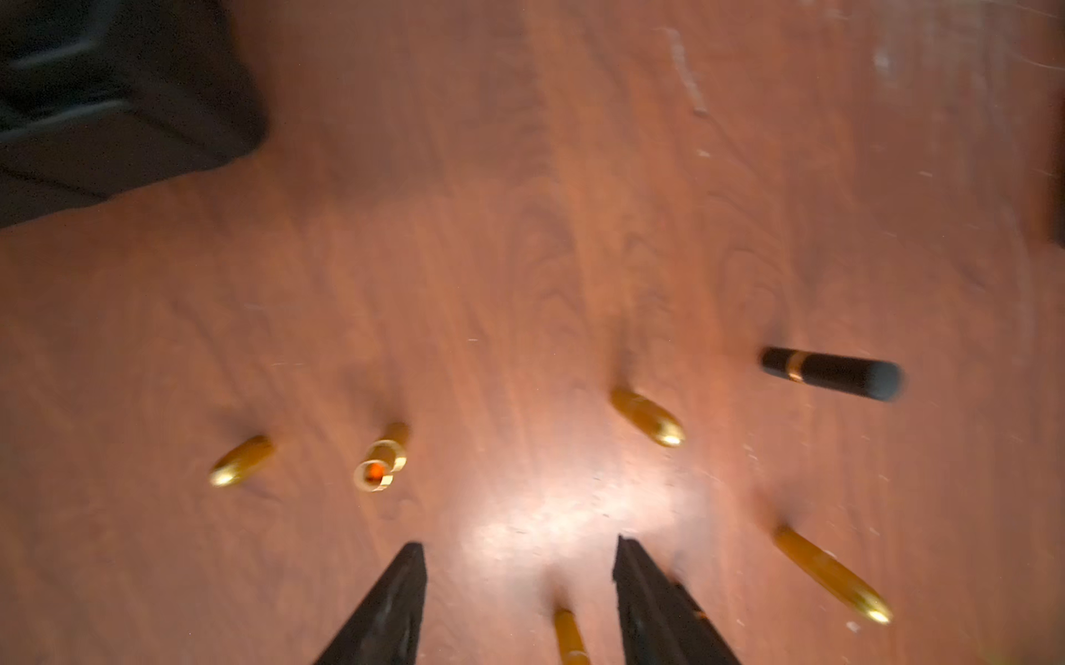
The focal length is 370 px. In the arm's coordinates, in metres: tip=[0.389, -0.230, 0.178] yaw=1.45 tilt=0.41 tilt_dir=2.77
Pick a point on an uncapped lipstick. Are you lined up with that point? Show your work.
Uncapped lipstick: at (380, 464)
Spot straight below the gripper: (499, 400)
Gap right in the picture ≈ -0.067 m
Gap up in the picture ≈ -0.019 m
Picture right, in the arm's axes = (cos(yaw), sin(yaw)) = (cos(1.45), sin(1.45)) = (0.121, 0.993)
Picture up, in the arm's axes = (-sin(yaw), cos(yaw)) = (-0.993, 0.121)
Move = gap right × picture right + gap up × picture up = -0.067 × (0.121, 0.993) + (-0.019) × (-0.993, 0.121) = (0.011, -0.069) m
Goal = tip + move = (0.389, -0.230) + (0.011, -0.069) = (0.400, -0.299) m
Length of the move = √(0.011² + (-0.069)²) = 0.070 m
Lined up (within 0.02 m)? 0.070 ≥ 0.02, so no
